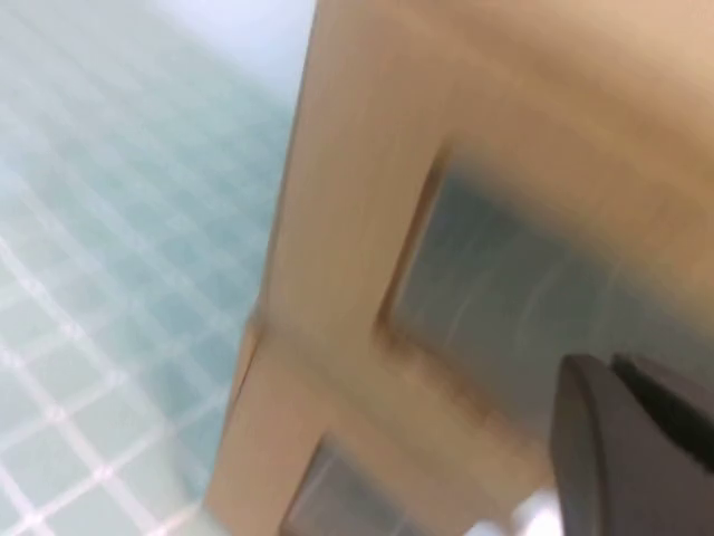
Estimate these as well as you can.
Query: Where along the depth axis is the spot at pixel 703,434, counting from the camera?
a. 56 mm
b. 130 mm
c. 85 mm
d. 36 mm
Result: c
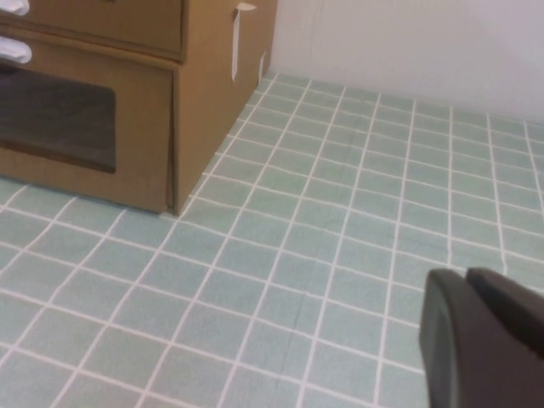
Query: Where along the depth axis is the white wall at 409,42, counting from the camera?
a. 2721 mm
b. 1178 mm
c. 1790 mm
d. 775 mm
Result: d
